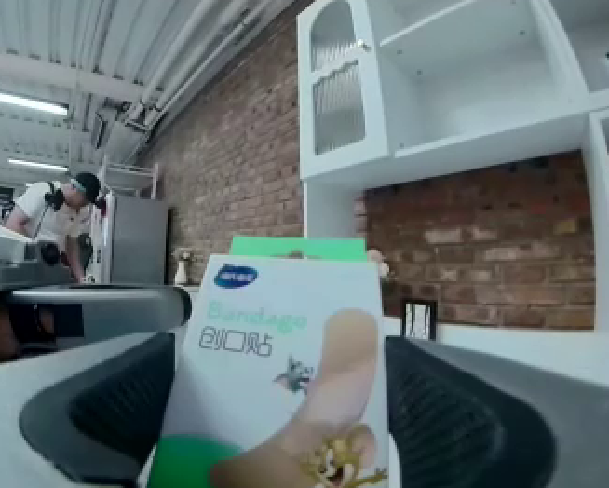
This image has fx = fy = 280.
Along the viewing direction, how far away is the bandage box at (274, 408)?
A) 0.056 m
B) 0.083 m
B
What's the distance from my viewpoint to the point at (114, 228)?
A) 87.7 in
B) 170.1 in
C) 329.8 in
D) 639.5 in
A
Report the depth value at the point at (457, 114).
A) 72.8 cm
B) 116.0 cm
A
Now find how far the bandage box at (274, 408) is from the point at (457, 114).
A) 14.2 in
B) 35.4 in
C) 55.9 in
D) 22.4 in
B
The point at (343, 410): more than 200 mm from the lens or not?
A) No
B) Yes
A
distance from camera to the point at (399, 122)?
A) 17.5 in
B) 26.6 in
B
